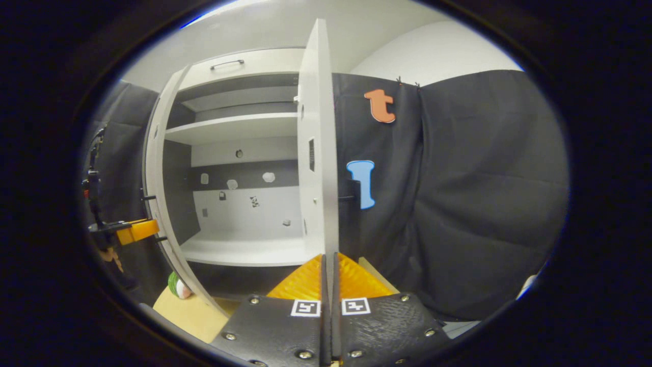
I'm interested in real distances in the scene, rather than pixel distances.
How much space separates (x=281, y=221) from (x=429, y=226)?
75.9 cm

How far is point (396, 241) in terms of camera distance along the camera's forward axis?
90.3cm

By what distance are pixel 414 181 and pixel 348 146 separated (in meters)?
0.414

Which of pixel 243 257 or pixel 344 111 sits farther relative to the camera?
pixel 344 111

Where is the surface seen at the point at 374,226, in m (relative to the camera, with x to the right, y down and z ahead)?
(0.260, 0.241, 0.842)

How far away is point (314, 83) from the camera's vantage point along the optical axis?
16.7 centimetres

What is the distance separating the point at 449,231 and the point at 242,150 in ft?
3.434

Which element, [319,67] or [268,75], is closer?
[319,67]

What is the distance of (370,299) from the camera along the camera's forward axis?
0.065 metres

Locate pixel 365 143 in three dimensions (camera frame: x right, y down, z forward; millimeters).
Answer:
(193, -249, 780)

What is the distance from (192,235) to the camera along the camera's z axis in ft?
1.743

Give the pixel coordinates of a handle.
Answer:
(226,63)

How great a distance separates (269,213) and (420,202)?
0.785 metres

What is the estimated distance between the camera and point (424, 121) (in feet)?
2.359

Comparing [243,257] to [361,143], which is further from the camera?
[361,143]

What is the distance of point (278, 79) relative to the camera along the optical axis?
0.409 metres

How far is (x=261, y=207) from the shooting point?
0.703 m

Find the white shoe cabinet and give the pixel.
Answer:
(239, 127)

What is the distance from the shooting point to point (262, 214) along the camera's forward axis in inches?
27.92
